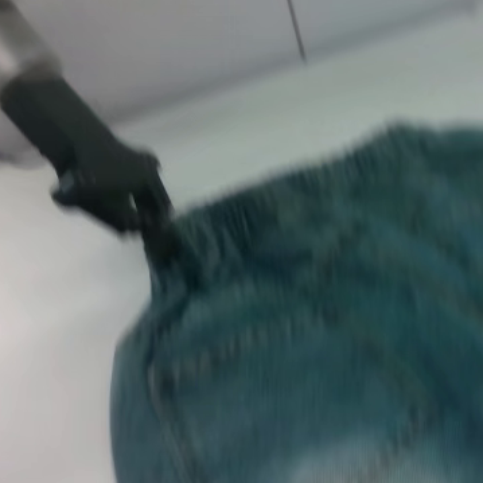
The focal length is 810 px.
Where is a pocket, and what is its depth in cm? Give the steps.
Pixel: (288, 416)
Opposite edges: (176, 466), (416, 378)
Span in pixels = sqrt((416 - 176)^2 + (466 - 378)^2) = 256 px
Real span ≈ 11.6 cm
Depth = focal length * real span / span in pixels = 810 * 11.6 / 256 = 36.7 cm
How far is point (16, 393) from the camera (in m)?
0.461
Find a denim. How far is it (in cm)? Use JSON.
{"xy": [427, 341], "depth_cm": 40.0}
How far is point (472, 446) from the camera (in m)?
0.338
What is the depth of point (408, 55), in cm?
80.7
